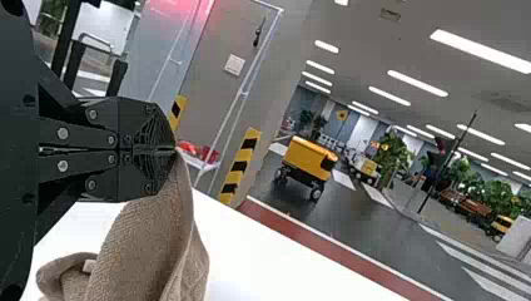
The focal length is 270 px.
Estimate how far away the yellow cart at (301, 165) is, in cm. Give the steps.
True size ≈ 72.0 cm
Endpoints: (283, 157), (329, 178)
Apparent size = √((329 - 283)² + (178 - 157)²) = 51 px
Distance from the camera = focal length × true size / apparent size = 270 × 72.0 / 51 = 381.2 cm
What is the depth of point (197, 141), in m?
2.077
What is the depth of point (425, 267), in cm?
327.6
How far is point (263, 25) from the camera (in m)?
1.887
